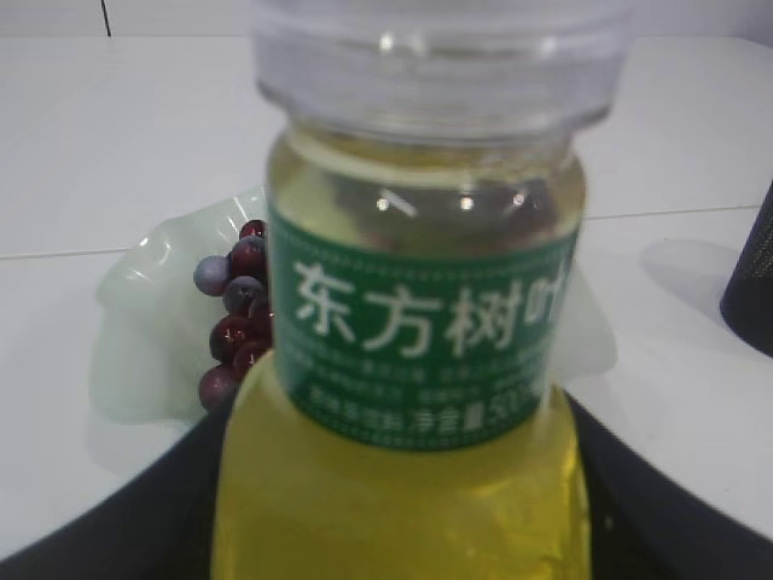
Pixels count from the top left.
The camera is 8.2 inches above the table.
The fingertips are 4.5 inches off the table.
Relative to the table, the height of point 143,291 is 1.9 inches.
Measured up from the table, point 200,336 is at 1.3 inches.
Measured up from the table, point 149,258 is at 2.0 inches.
